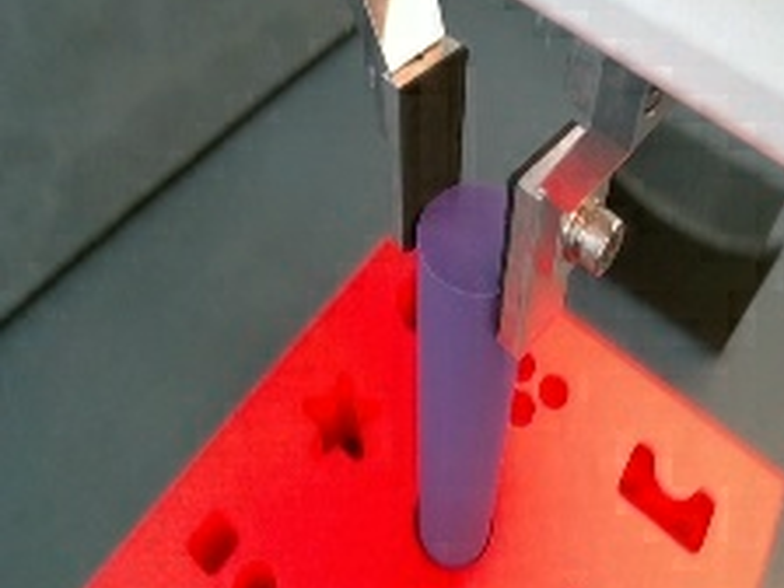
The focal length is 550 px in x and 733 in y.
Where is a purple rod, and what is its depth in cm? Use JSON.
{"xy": [463, 376], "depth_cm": 15.8}
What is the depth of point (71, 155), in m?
0.355
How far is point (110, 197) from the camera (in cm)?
37.0
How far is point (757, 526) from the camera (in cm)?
24.9
